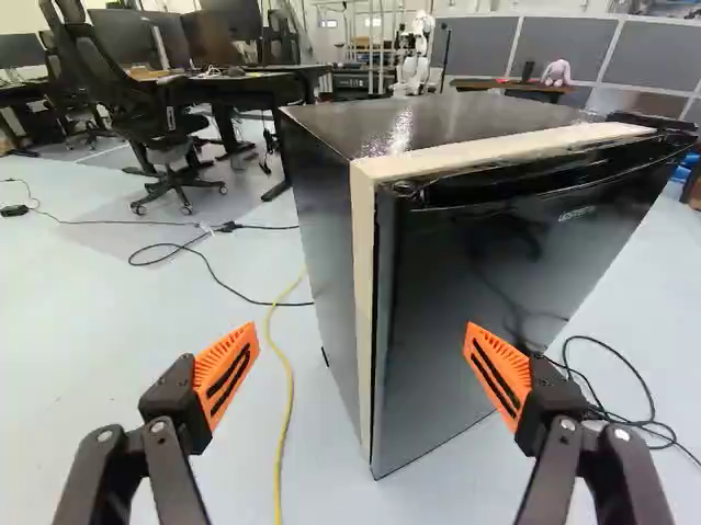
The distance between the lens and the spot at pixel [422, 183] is 201mm.
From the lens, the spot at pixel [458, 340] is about 348mm away.
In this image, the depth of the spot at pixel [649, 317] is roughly 1062mm.
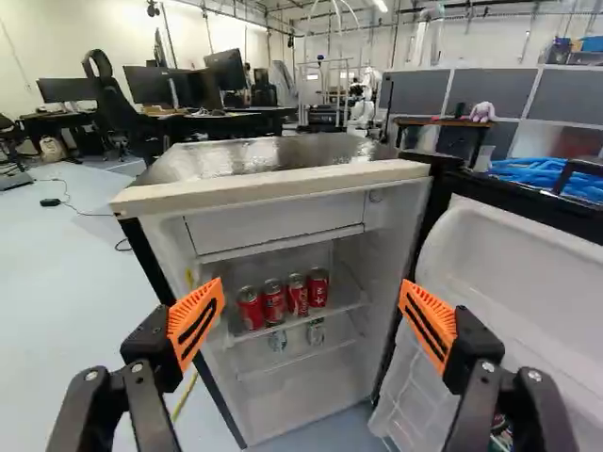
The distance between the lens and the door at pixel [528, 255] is 280mm.
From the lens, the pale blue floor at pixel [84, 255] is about 1538mm away.
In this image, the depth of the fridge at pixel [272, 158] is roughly 396mm.
